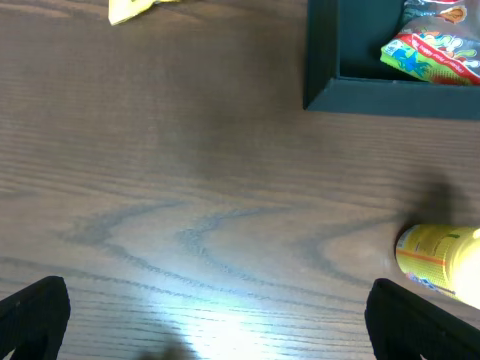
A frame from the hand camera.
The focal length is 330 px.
From the tips of the fingers, how far forward along the approach axis is the gummy packet near (453, 46) (cm)?
~21.9 centimeters
so is the container near (468, 263) left of the tool tip or what
no
Horizontal and vertical move so the jaws point at the gummy packet near (453, 46) (cm)?
19.9 centimeters right / 5.5 centimeters up
Ignoring left-right and up-down, how far ahead of the fingers along the gripper's axis is the container near (468, 263) (cm)?
~9.7 centimeters
